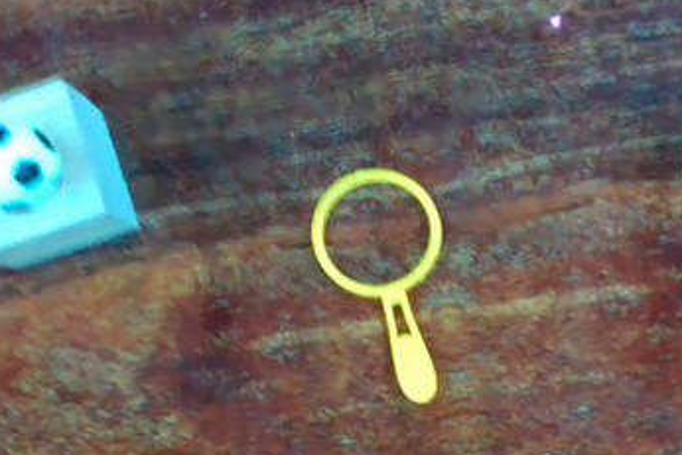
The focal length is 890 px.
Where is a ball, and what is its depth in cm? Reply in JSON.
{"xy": [12, 156], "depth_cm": 32.9}
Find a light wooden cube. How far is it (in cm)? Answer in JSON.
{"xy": [85, 215], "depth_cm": 36.1}
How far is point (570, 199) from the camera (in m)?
0.42
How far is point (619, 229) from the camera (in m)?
0.42
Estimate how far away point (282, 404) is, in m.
0.42
